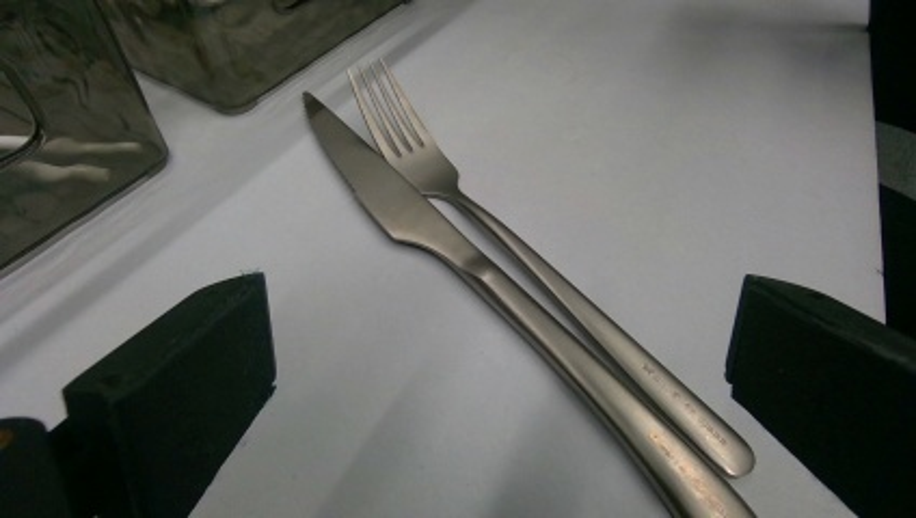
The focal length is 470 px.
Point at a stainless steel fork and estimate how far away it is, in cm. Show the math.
Location: (405, 143)
Endpoints: (348, 72), (732, 475)
Size in the image = √((732 − 348)² + (475 − 72)²) = 557 px
Real size ≈ 22.4 cm
Depth = focal length × real size / size in the image = 470 × 22.4 / 557 = 18.9 cm
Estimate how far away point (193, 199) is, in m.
0.17
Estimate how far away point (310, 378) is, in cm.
13.9
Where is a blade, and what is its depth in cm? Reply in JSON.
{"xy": [405, 214], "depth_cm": 17.5}
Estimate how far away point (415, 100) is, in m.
0.22
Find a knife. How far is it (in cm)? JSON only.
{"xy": [698, 493], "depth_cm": 12.4}
